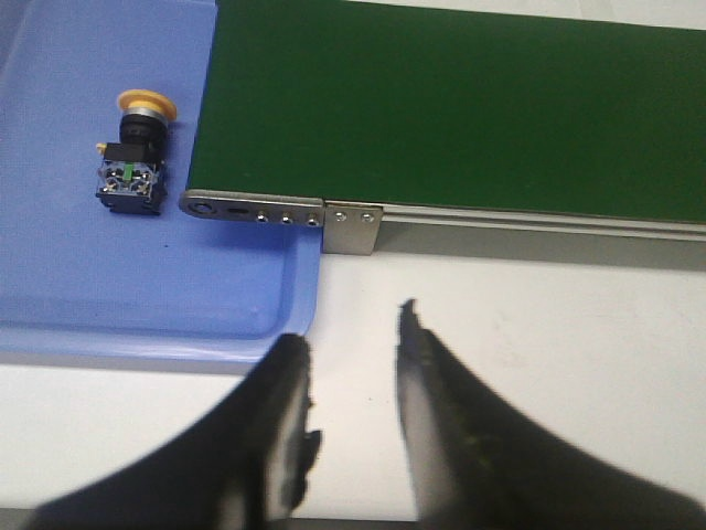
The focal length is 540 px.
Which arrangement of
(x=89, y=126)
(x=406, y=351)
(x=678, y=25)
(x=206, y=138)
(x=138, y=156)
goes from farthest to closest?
(x=678, y=25), (x=89, y=126), (x=138, y=156), (x=206, y=138), (x=406, y=351)

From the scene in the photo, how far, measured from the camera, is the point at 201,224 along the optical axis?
36.1 cm

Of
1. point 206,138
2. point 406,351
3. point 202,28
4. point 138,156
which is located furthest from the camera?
point 202,28

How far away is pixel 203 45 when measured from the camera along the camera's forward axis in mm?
413

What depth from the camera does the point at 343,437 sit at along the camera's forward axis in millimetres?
317

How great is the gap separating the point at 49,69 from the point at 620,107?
1.273ft

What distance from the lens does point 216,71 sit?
32.7 centimetres

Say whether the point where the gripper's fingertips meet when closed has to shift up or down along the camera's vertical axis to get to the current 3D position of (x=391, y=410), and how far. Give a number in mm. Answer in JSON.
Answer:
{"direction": "down", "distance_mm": 67}

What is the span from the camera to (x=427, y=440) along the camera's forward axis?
0.091 meters

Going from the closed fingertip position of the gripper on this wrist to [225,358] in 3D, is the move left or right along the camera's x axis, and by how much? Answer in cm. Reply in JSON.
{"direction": "left", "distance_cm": 7.1}

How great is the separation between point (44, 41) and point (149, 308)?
0.223m

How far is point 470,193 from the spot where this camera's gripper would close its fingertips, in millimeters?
208

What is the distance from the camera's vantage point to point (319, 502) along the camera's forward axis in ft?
0.990

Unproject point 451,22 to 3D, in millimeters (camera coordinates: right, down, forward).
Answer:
(63, -142, 353)

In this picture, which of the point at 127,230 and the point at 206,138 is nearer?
the point at 206,138

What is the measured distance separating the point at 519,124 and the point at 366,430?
202 mm

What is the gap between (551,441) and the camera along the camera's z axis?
2.75 inches

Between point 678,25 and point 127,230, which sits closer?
point 127,230

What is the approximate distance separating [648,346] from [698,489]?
87 mm

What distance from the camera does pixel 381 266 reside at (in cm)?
36.2

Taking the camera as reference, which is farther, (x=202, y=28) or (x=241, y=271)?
(x=202, y=28)

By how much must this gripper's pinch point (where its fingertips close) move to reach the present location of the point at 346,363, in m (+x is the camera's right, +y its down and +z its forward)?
(-0.004, 0.041, 0.218)

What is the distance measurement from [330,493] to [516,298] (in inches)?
6.65

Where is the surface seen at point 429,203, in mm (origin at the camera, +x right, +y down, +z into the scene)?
(42, -22, 300)

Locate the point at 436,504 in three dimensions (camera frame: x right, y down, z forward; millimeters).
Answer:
(13, 40, 85)

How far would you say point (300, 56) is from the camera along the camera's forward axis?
0.335 m

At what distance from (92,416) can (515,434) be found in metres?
0.296
